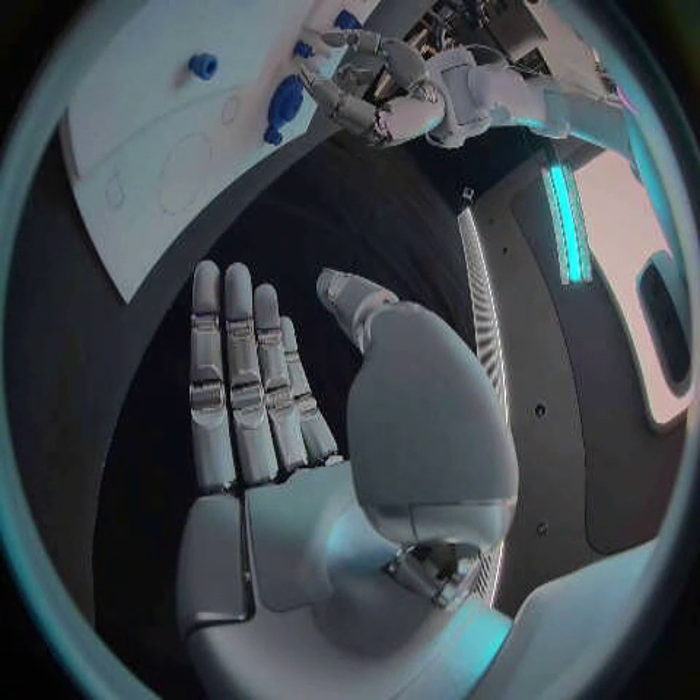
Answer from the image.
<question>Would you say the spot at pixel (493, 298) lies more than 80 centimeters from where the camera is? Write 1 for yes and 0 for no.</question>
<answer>1</answer>
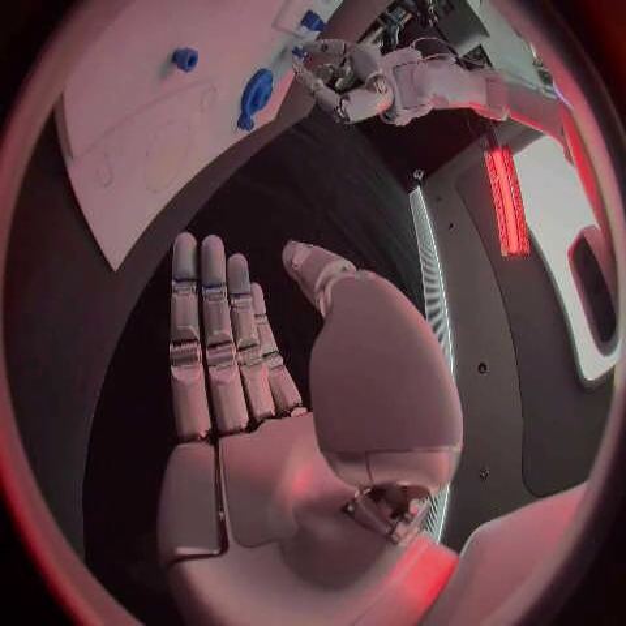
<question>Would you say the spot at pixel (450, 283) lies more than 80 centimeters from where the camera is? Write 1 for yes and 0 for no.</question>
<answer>1</answer>
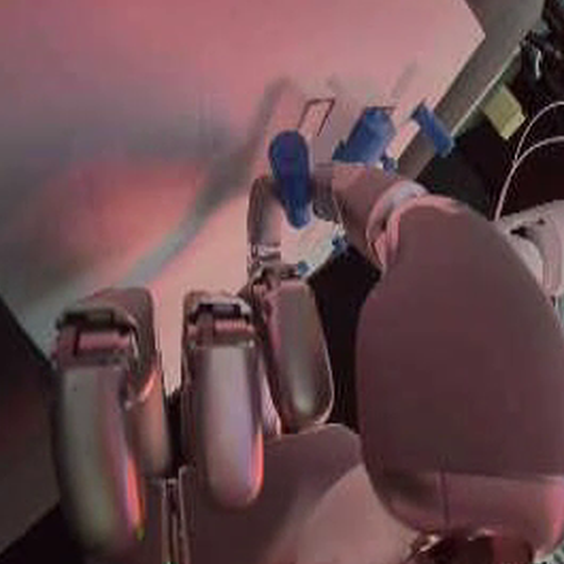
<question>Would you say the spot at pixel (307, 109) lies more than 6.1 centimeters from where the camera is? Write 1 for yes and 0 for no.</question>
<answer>1</answer>
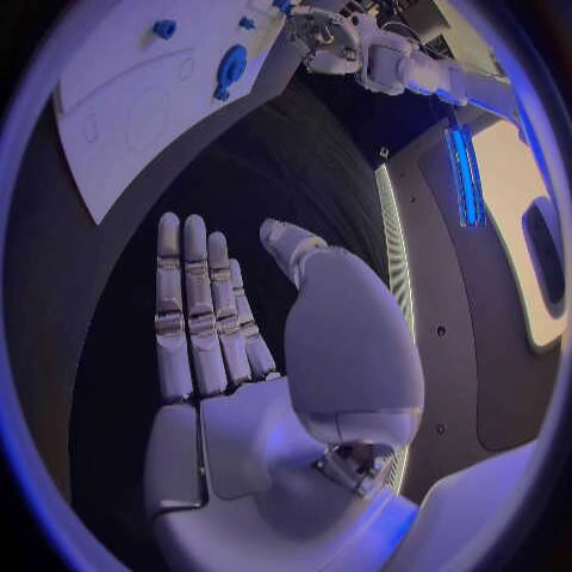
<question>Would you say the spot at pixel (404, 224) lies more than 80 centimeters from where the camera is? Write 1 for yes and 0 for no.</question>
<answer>1</answer>
